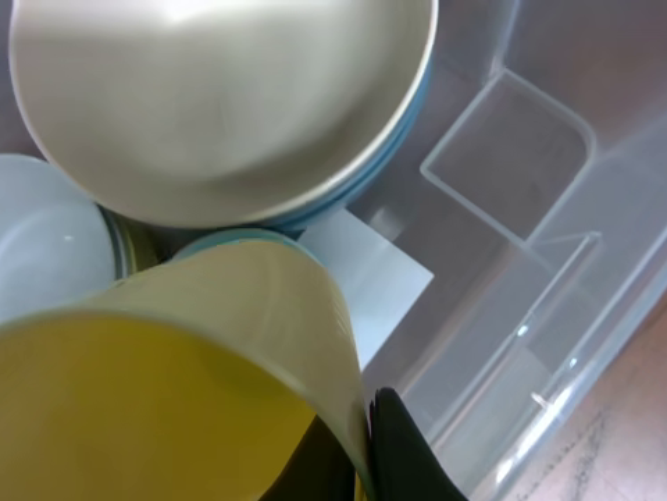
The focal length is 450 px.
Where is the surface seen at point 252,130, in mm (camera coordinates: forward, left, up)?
(227, 40, 60)

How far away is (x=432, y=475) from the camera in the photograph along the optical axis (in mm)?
59

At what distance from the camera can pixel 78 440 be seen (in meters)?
0.117

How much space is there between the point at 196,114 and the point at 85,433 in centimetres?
15.8

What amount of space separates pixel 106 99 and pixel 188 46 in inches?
2.04

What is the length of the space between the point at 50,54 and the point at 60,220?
3.42 inches

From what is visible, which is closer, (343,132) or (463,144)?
(343,132)

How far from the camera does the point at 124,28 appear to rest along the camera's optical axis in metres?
0.213

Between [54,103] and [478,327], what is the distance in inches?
8.55

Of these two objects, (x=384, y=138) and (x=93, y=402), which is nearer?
(x=93, y=402)

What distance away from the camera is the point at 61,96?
0.188 metres

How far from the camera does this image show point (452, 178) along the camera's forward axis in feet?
0.807

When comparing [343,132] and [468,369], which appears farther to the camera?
[468,369]

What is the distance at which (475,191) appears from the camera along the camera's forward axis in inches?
9.56

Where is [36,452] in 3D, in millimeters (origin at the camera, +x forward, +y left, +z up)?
(109, 70, -48)

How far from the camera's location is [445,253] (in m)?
0.240

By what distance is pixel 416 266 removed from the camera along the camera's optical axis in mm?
240

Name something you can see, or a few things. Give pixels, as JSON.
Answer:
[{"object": "pale yellow cup", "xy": [156, 376]}, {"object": "blue cup", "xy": [236, 234]}]
